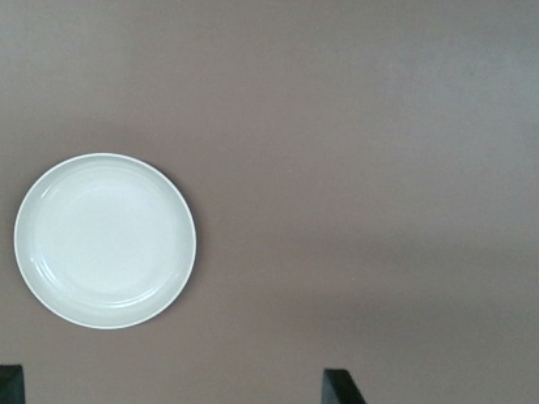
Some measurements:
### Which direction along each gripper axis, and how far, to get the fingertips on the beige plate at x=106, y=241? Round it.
Move 10 centimeters to the left, 4 centimeters down and 41 centimeters forward.

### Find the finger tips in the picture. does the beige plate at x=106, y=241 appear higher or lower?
In the picture, the beige plate at x=106, y=241 appears higher than the finger tips.

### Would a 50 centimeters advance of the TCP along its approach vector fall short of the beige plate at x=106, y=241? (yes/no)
no

